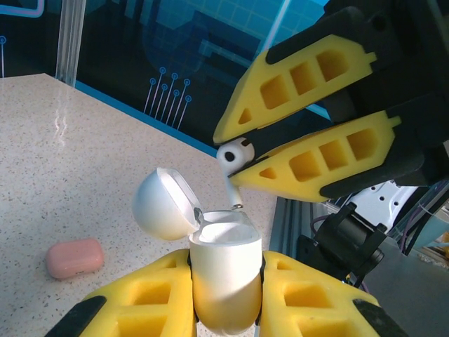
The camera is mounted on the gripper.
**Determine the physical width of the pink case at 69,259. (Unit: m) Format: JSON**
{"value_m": 0.039}

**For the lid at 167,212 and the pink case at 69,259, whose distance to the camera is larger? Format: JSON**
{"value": "pink case"}

